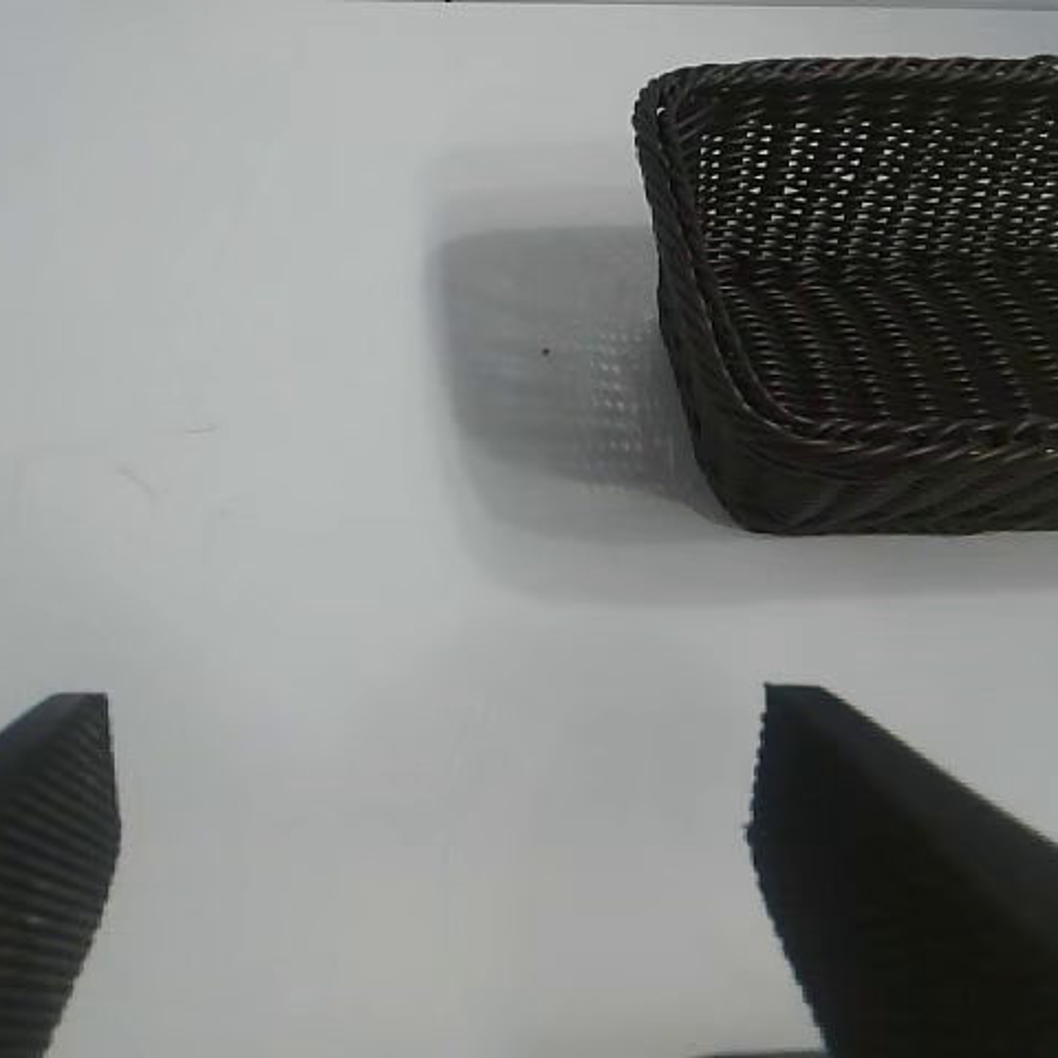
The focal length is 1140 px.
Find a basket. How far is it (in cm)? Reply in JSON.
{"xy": [900, 236], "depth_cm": 50.3}
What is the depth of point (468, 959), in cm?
33.7
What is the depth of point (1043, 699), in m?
0.402
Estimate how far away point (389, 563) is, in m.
0.421
